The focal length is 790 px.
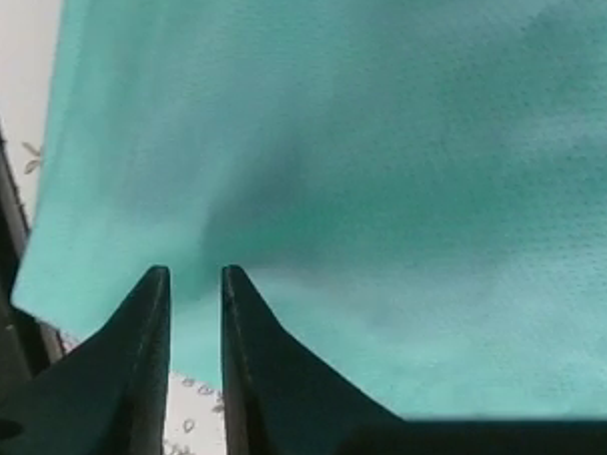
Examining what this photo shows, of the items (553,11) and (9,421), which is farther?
(553,11)

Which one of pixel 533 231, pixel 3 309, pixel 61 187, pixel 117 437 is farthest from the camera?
pixel 3 309

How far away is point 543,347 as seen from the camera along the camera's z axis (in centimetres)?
13.8

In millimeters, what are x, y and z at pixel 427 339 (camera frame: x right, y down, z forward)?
(22, 20, 146)

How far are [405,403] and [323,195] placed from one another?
5.2cm

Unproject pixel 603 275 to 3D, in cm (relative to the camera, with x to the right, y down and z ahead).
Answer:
(4.5, 0.7, 12.6)

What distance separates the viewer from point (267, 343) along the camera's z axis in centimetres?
10.3

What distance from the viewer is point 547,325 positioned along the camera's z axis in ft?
0.443

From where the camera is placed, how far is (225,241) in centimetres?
14.9

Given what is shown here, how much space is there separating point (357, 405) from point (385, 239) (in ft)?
0.181

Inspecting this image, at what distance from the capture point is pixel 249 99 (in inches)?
5.11

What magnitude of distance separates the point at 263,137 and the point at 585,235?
0.052 meters

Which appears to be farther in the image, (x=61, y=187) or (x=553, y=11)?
(x=61, y=187)

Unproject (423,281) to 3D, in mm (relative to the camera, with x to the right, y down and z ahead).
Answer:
(20, 9, 138)

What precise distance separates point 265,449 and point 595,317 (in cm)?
8.0

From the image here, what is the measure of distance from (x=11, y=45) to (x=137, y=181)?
38 millimetres

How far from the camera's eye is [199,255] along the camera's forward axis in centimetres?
15.4

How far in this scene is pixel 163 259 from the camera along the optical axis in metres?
0.158

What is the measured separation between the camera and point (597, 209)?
120 mm

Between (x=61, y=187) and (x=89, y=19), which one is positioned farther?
(x=61, y=187)

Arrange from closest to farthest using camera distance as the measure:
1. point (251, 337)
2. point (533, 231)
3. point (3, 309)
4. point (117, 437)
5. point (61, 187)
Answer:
1. point (117, 437)
2. point (251, 337)
3. point (533, 231)
4. point (61, 187)
5. point (3, 309)

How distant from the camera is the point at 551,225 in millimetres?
124

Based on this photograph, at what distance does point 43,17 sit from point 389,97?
0.068 meters
